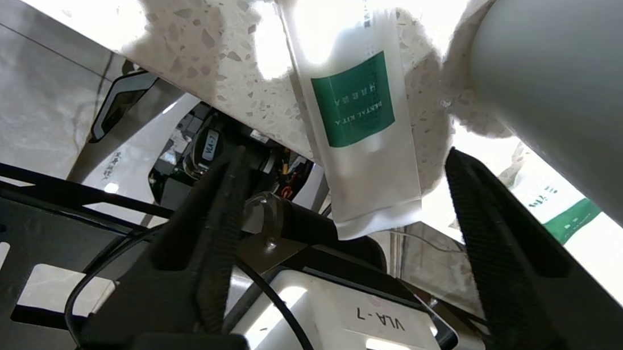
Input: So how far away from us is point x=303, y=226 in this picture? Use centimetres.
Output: 40.0 cm
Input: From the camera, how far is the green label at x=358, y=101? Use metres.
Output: 0.129 m
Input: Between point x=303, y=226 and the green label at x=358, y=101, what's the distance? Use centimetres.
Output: 28.4 cm
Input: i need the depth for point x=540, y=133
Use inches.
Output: 4.4 in
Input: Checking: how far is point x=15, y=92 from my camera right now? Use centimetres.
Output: 87.2 cm
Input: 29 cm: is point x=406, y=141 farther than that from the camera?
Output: no
